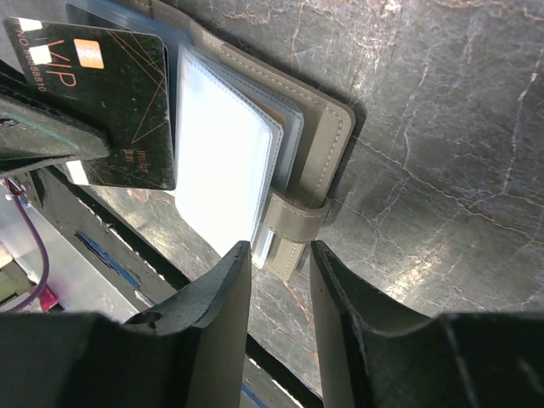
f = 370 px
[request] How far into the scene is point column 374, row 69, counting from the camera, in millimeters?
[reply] 113
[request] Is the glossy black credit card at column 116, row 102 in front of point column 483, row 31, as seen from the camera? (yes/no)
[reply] No.
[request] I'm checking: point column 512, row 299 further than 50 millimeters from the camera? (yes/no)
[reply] Yes.
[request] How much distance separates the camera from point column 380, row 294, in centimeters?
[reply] 9.0
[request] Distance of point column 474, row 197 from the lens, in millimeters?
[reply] 113
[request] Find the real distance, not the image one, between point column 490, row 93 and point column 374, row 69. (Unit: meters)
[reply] 0.034
